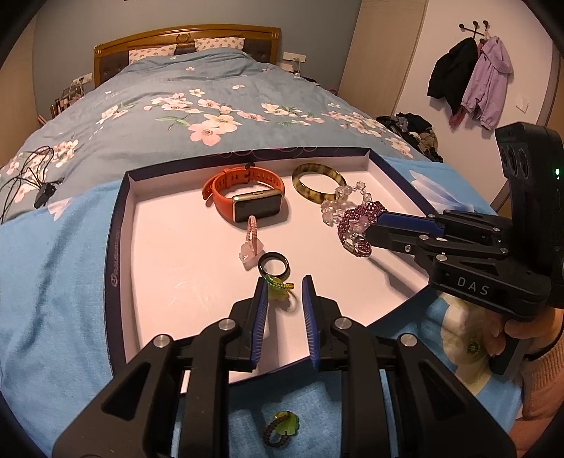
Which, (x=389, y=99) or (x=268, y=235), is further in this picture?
(x=389, y=99)

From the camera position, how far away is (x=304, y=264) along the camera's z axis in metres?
0.163

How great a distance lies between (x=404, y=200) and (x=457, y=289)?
178mm

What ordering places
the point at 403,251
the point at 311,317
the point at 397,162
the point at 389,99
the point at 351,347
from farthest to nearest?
the point at 389,99 → the point at 397,162 → the point at 403,251 → the point at 311,317 → the point at 351,347

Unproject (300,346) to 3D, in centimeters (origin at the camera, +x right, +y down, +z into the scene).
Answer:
(1.0, 7.4, 12.1)

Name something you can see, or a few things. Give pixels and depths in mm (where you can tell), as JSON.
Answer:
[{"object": "orange-strapped smartwatch", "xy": [247, 192]}, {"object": "light-blue flowered blanket", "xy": [53, 289]}, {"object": "pink corded charm", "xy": [251, 243], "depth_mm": 150}, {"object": "pale pink floor", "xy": [166, 268], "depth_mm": 139}, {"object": "mottled olive bangle", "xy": [319, 183]}, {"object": "plain black ring", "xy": [274, 264]}]

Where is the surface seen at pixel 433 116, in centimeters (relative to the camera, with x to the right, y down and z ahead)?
(117.2, -87.4, 124.8)

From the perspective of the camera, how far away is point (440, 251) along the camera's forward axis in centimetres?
10.8

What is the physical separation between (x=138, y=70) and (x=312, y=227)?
1.786 meters

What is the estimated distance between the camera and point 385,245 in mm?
153

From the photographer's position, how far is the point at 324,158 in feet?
0.824

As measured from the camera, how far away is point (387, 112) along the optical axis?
166.4cm

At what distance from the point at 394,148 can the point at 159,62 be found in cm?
172.5

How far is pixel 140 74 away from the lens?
970 millimetres

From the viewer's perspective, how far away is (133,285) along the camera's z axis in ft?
0.404

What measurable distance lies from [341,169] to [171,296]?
23.8cm

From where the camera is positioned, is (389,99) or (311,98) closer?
(311,98)

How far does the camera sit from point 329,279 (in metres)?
0.158
